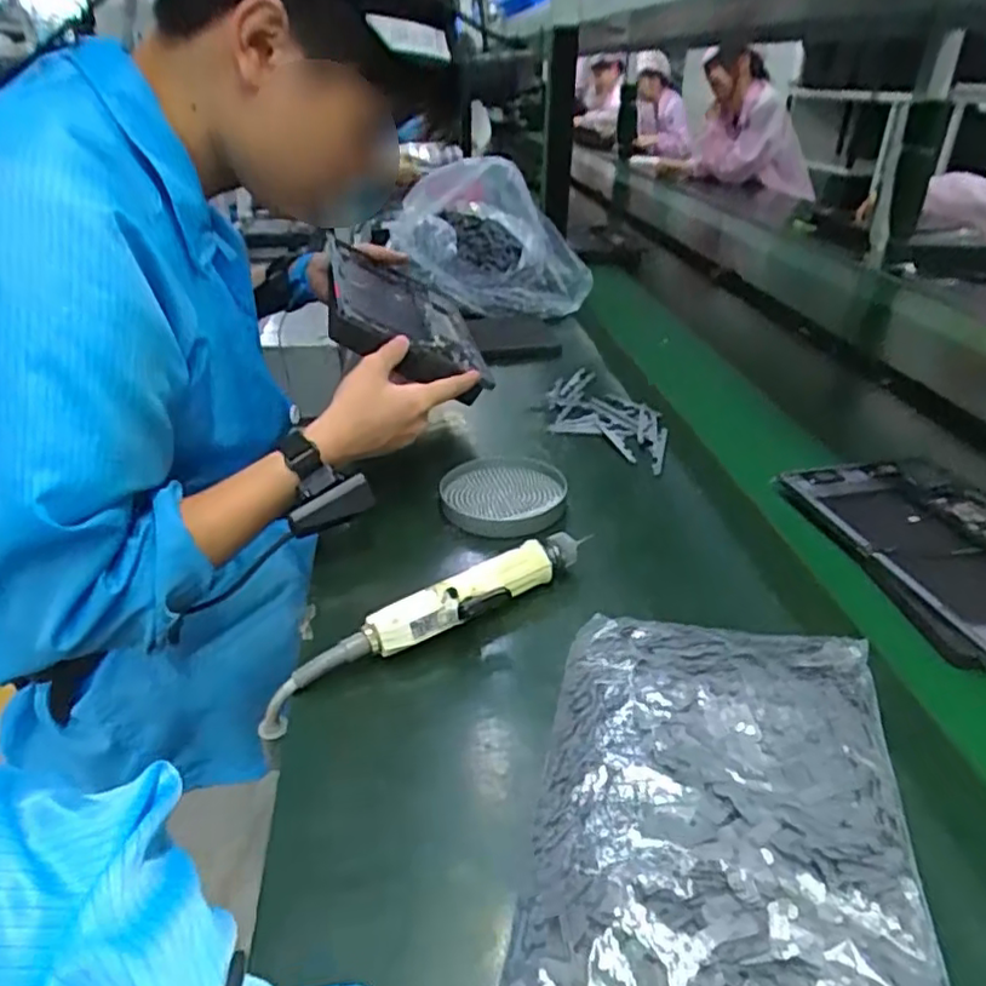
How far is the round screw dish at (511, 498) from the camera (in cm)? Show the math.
Endpoints: (439, 498), (566, 498)
Actual size: about 11.7 cm
Size in pixels = 566 - 439 = 127 px
Focal length: about 730 px
Distance from the camera = focal length * actual size / size in pixels = 730 * 11.7 / 127 = 67.3 cm
